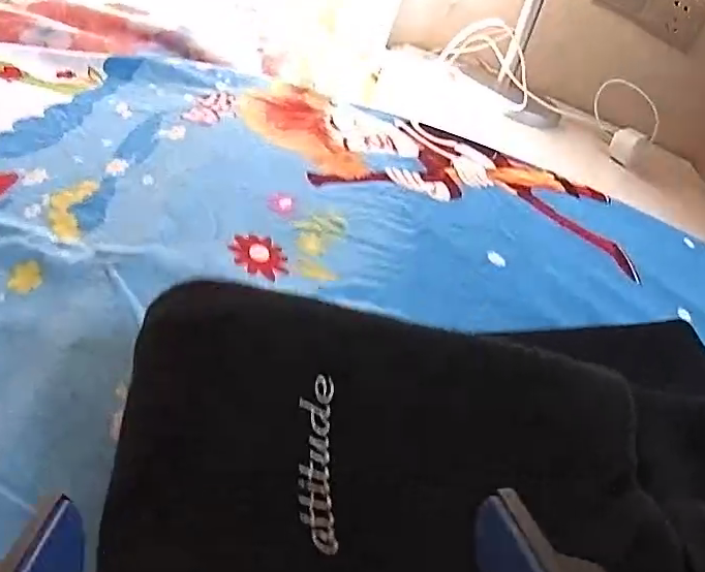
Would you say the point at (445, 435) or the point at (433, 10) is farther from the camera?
the point at (433, 10)
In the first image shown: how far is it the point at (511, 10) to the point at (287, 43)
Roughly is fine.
404 millimetres
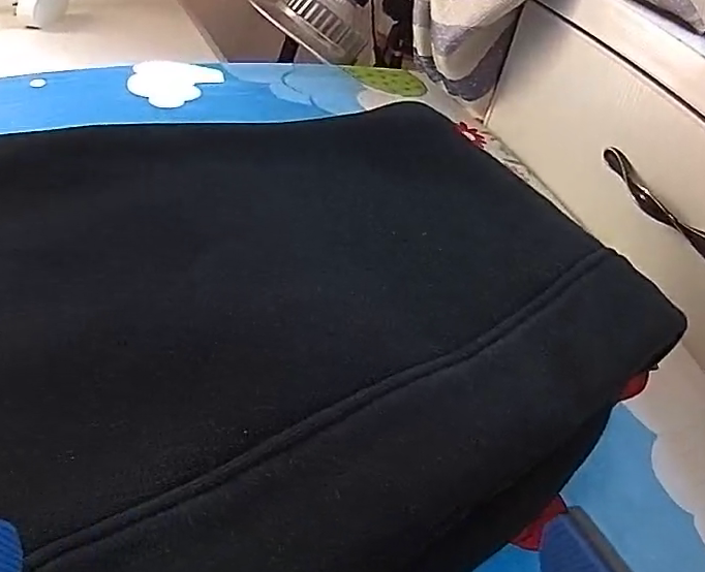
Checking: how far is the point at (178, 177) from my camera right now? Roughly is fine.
298 millimetres
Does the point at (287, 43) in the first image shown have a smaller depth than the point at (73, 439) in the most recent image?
no
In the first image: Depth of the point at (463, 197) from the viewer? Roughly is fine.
465 millimetres
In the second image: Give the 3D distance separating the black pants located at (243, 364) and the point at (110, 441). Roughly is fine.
55 millimetres
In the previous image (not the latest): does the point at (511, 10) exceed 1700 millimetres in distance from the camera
no
